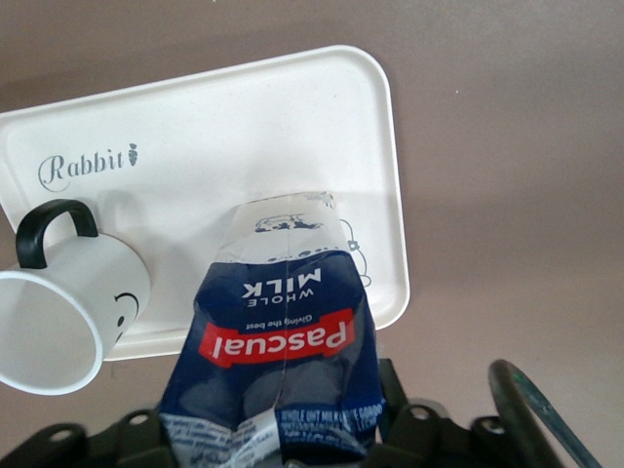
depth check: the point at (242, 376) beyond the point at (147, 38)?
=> No.
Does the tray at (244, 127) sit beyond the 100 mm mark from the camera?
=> Yes.
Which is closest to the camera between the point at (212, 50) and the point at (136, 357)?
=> The point at (212, 50).
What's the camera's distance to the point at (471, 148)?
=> ~273 mm.
